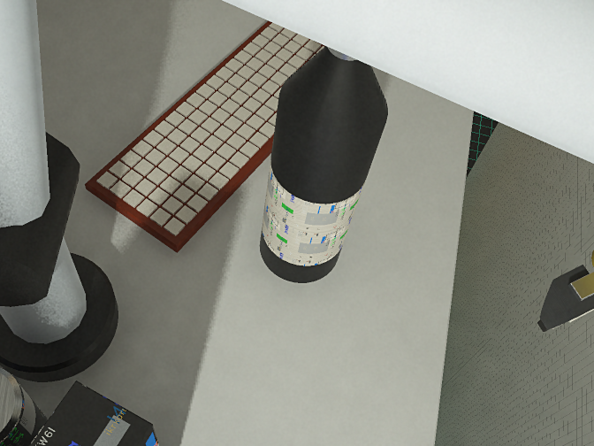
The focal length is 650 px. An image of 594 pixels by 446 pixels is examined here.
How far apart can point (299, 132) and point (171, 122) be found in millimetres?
310

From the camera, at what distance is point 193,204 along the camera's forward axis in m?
0.71

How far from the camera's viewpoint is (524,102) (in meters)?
0.25

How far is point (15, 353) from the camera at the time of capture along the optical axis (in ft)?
1.91

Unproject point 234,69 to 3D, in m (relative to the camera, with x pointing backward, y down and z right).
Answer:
(-0.817, -0.193, -0.078)

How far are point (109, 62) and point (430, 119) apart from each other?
41.5cm

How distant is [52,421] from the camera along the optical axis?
39.2 cm

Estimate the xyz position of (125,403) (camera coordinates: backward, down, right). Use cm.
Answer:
(-60.5, 16.8, -16.1)

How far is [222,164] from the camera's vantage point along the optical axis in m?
0.74

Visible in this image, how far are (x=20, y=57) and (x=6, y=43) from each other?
0.050 ft

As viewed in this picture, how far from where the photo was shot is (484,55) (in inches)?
9.27

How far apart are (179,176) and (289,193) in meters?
0.21

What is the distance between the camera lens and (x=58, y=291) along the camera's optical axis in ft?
1.75

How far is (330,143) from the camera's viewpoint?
49.2 cm

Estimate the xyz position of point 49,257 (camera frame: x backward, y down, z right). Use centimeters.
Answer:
(-44.9, 2.4, -17.2)

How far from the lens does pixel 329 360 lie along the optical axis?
65.0cm

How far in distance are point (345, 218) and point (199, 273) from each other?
0.588ft

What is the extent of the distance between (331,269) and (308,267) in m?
0.05
